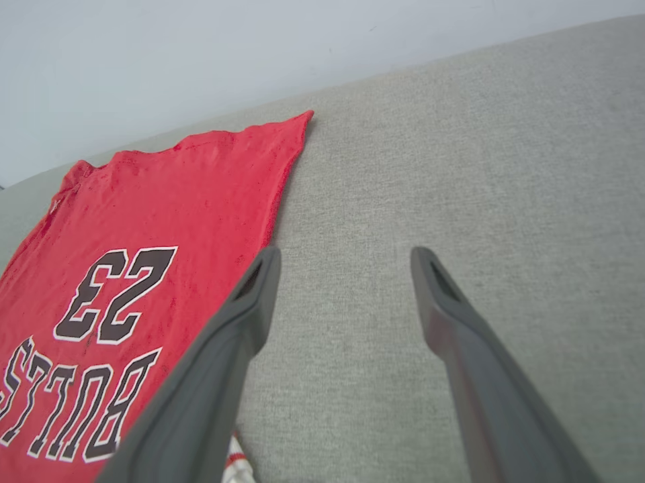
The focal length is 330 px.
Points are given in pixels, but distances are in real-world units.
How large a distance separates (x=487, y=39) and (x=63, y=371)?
61.8 cm

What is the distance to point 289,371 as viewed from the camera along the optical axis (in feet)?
0.617

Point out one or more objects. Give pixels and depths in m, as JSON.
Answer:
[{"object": "garment", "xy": [132, 221], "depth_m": 0.326}]

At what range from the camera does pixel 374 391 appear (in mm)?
168

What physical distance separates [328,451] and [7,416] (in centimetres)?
26.1

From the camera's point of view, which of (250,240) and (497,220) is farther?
(250,240)

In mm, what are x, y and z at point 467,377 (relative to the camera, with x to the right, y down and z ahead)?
(31, 29, 68)

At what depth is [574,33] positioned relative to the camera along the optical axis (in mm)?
291

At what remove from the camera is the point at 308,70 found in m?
0.524

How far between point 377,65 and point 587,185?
15.95 inches

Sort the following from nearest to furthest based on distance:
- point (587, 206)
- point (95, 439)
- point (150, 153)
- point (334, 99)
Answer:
point (587, 206)
point (95, 439)
point (334, 99)
point (150, 153)

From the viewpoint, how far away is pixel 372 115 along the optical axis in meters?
0.298

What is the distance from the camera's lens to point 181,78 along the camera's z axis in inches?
22.07

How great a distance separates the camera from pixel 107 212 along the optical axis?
0.354 metres

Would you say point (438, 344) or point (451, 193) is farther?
point (451, 193)

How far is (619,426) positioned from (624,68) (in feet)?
0.875

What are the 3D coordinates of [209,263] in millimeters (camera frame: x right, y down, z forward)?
(-86, 16, 254)

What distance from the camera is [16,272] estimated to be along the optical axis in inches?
13.90
